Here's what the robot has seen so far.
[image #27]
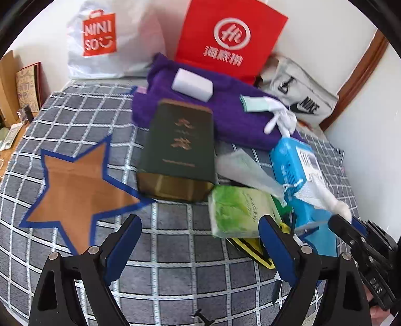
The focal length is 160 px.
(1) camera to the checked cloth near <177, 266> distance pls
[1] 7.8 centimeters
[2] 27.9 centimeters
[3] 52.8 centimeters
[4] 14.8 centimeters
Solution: [4]
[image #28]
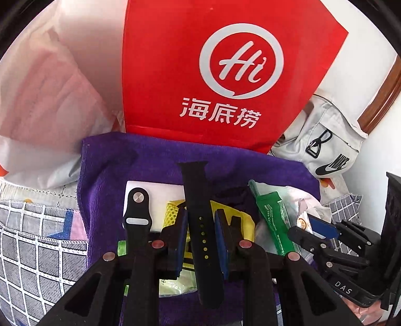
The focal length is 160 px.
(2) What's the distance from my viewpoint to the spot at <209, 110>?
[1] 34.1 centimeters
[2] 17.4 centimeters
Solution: [2]
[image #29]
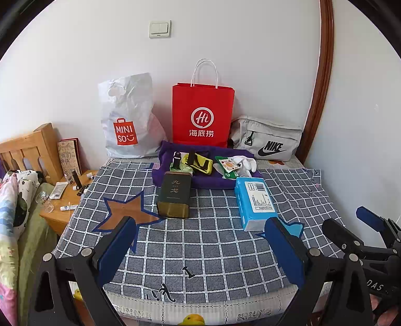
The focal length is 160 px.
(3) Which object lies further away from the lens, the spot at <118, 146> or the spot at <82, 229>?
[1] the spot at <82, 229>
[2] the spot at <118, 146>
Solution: [2]
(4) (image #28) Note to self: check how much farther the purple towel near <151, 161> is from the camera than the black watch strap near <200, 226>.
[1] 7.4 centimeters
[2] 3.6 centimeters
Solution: [1]
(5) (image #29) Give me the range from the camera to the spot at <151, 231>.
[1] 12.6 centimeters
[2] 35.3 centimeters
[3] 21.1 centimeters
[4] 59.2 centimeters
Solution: [2]
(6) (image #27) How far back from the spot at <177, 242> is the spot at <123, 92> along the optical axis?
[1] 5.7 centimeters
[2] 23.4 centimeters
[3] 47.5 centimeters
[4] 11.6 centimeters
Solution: [4]
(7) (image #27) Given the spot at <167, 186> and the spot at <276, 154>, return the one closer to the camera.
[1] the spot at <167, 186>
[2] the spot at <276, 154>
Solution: [1]
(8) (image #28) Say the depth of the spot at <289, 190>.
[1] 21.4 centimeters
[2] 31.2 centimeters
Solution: [1]
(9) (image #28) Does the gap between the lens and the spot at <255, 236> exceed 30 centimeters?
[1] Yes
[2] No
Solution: [2]
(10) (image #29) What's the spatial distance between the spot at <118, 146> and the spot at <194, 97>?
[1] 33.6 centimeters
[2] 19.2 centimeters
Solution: [1]
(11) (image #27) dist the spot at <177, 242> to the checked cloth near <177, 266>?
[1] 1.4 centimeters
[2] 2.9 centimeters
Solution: [2]
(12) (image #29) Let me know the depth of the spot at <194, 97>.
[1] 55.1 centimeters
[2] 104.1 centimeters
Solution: [1]
